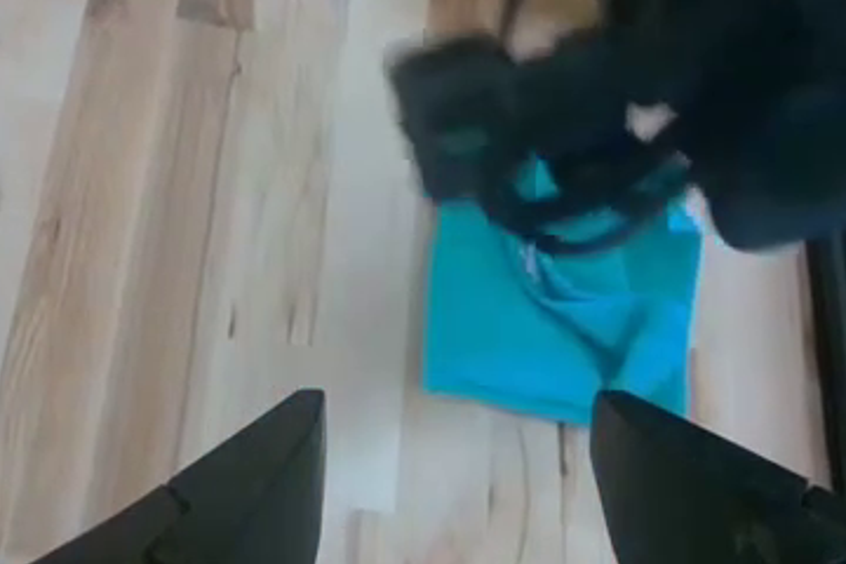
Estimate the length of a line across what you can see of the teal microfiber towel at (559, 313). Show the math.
True size ≈ 13.0 cm
Endpoints: (426, 313), (692, 313)
Size in the image = 692 − 426 = 266 px
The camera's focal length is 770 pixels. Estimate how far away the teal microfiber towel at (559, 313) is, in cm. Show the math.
Depth = focal length × true size / size in the image = 770 × 13.0 / 266 = 37.6 cm
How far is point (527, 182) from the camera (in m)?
0.214
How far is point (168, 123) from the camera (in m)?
0.370
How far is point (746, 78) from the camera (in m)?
0.167
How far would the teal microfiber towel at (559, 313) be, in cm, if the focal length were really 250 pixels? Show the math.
Depth = focal length × true size / size in the image = 250 × 13.0 / 266 = 12.2 cm
